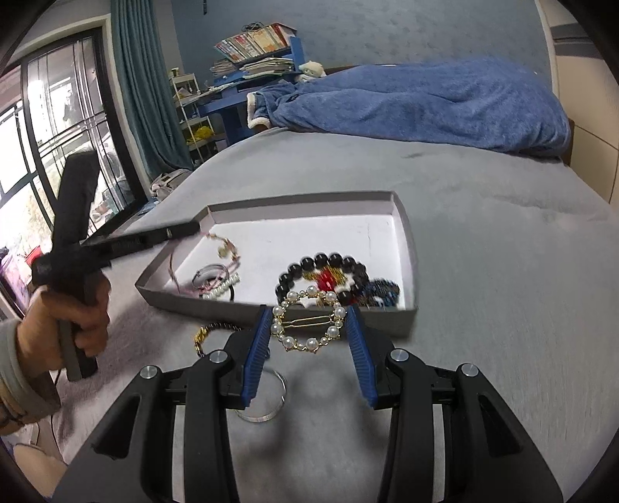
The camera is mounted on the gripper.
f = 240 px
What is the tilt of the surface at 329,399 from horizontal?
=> About 0°
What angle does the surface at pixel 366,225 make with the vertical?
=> About 88°
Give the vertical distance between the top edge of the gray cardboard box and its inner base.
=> About 34 millimetres
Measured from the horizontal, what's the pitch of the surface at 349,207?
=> About 78°
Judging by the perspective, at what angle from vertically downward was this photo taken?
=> About 53°
